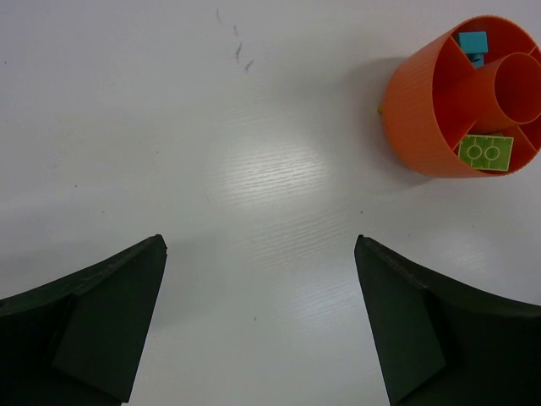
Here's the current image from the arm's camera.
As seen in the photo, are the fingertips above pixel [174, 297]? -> Yes.
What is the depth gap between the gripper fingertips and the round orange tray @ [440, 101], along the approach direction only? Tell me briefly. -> 8 inches in the pointing direction.
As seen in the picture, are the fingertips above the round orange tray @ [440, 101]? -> No.
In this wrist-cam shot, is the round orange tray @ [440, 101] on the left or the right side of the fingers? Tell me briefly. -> Hmm, right.
